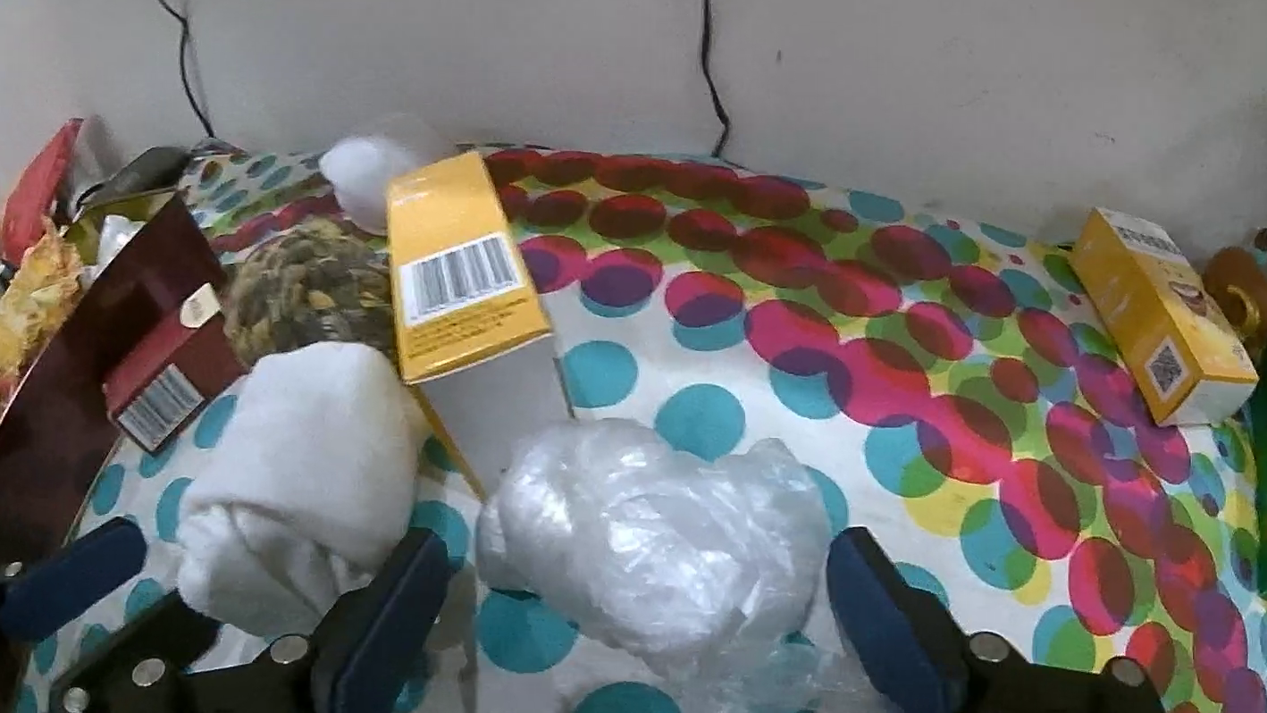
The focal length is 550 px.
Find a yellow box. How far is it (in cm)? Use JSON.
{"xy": [471, 322], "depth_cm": 10.2}
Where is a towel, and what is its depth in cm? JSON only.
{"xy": [303, 499], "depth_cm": 9.2}
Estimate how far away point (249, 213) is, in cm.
25.0
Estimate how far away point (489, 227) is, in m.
0.121
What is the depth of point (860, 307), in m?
0.166
